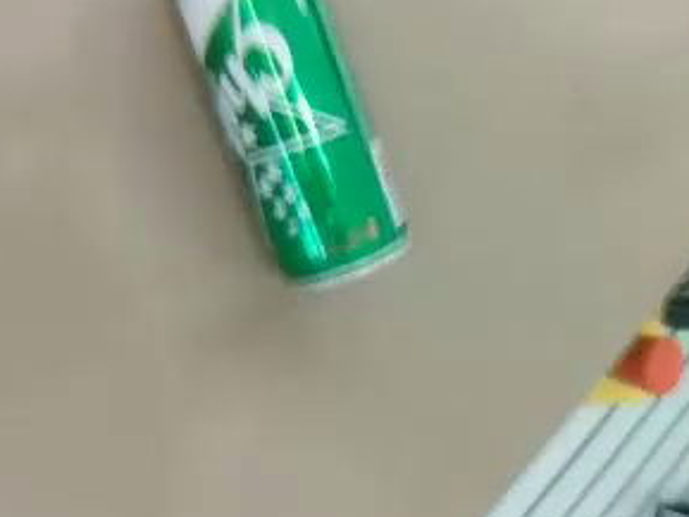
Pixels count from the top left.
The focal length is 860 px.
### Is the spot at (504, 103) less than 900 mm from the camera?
Yes.

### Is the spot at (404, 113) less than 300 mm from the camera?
No.

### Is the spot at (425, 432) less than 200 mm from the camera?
No.

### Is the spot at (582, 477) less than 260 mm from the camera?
No.

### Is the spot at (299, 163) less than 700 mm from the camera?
Yes.

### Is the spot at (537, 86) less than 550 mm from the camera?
Yes.

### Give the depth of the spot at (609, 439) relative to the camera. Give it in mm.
It's 607 mm away.

